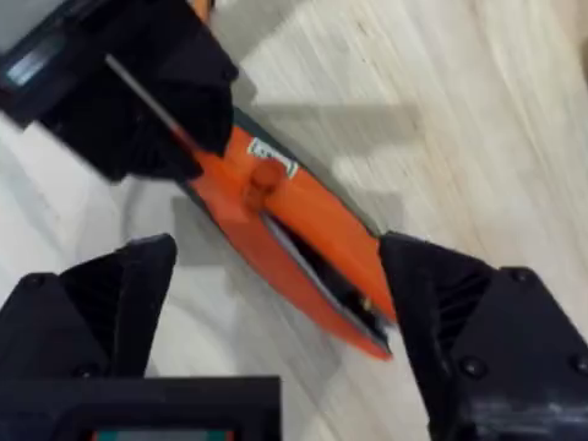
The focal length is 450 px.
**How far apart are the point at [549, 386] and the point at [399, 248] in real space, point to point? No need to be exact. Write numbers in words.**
Three inches

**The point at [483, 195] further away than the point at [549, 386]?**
Yes

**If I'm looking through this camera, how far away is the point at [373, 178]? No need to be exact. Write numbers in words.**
Fifteen inches

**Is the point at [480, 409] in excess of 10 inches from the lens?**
No

